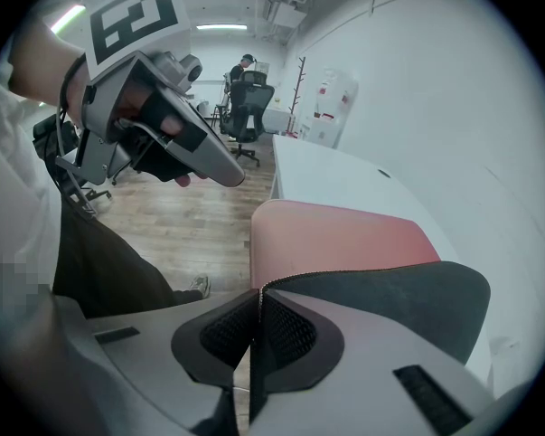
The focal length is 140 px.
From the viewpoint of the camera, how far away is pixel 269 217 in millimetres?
170

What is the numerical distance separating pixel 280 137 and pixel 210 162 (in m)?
0.485

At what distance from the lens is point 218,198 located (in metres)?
1.320

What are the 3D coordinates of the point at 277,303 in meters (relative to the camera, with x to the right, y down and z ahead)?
(0.004, 0.059, 0.085)

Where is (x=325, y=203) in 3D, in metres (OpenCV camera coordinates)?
(0.091, -0.024, 0.225)

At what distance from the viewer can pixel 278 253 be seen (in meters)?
0.136

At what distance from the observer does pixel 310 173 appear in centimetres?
30.3

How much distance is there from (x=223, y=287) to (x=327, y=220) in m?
0.809

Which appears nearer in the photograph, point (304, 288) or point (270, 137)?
point (304, 288)

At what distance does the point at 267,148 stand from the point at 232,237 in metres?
2.260

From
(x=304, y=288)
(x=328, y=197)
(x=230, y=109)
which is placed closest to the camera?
(x=304, y=288)

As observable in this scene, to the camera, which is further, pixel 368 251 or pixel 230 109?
pixel 230 109

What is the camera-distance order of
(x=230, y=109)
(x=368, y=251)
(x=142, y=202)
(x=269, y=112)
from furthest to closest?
(x=269, y=112) > (x=230, y=109) > (x=142, y=202) > (x=368, y=251)

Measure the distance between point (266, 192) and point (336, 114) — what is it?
1069 millimetres

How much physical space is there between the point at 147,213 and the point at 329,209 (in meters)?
1.484

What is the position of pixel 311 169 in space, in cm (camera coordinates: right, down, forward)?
(9.5, -11.8, 32.0)

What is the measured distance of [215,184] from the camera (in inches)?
58.56

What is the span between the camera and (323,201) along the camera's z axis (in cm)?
22.9

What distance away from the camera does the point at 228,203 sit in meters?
1.293

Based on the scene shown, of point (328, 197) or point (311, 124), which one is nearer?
point (328, 197)

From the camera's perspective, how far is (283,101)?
3091 mm

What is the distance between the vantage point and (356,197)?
0.270 metres

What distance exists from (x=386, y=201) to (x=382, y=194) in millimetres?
32
